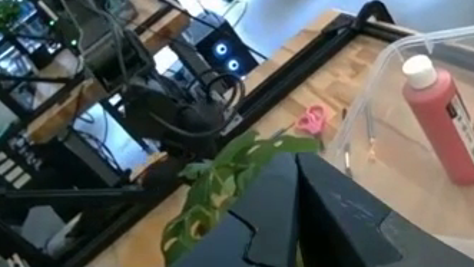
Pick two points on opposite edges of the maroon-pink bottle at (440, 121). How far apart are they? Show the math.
Actual size: about 4.7 cm
Edges: (424, 130), (466, 108)
Apparent size = sqrt((466 - 424)^2 + (130 - 108)^2) = 47 px
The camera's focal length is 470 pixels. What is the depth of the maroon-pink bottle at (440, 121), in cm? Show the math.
Distance = focal length * actual size / apparent size = 470 * 4.7 / 47 = 47.0 cm
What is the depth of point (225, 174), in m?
0.427
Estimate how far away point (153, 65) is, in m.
0.667
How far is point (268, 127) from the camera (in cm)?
85.3
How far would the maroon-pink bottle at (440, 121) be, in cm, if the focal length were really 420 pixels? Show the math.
Distance = focal length * actual size / apparent size = 420 * 4.7 / 47 = 42.0 cm
